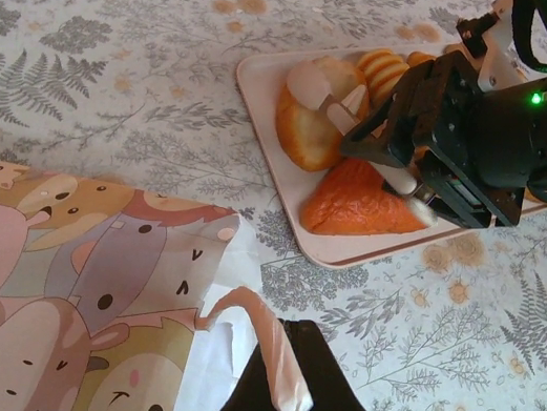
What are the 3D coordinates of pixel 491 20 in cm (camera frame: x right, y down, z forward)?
(14.1, -11.9, 25.6)

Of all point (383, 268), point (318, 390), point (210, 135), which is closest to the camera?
point (318, 390)

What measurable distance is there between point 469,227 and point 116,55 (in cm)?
39.6

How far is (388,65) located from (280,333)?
452 mm

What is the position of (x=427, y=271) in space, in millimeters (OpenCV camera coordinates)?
(152, 65, 401)

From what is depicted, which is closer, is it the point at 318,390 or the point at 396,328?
the point at 318,390

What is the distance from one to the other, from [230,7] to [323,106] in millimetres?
230

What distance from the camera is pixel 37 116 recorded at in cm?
39.4

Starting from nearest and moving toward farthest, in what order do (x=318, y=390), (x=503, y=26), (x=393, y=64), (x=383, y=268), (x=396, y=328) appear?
1. (x=318, y=390)
2. (x=503, y=26)
3. (x=396, y=328)
4. (x=383, y=268)
5. (x=393, y=64)

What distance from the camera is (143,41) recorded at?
0.468 m

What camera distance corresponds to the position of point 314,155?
0.407 meters

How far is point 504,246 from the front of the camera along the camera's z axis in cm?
43.5

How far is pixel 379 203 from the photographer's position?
37.5 centimetres

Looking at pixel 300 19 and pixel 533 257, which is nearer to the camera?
pixel 533 257

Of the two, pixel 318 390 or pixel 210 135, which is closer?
pixel 318 390

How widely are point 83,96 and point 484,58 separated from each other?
0.365 metres

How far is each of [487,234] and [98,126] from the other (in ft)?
1.379

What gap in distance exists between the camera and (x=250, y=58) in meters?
0.475

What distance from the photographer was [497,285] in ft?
1.347

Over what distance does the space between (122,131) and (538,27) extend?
0.684 meters

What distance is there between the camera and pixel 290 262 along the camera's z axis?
0.377m

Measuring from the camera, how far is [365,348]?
35.3 centimetres

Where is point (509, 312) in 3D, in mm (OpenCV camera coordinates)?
(234, 106, 399)
